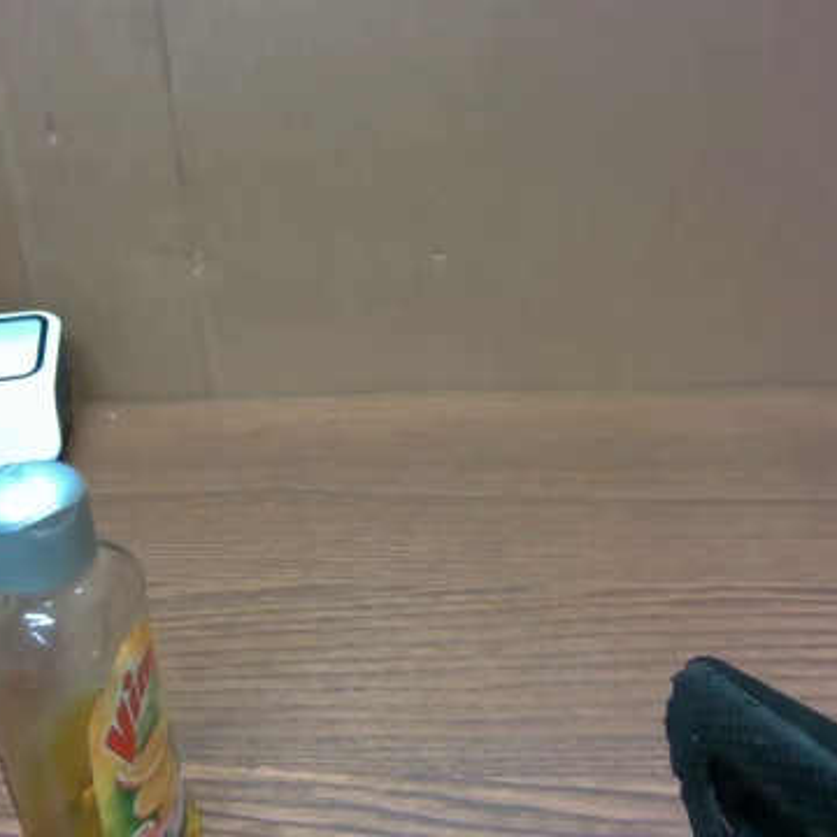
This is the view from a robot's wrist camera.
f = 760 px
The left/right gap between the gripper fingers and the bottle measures 6.6 centimetres left.
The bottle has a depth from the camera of 20.2 centimetres.
